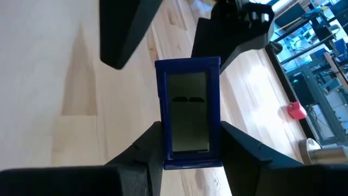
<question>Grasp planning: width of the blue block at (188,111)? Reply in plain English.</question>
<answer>It's about 3.3 cm across.</answer>
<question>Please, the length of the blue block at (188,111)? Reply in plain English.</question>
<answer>Roughly 6.0 cm.</answer>
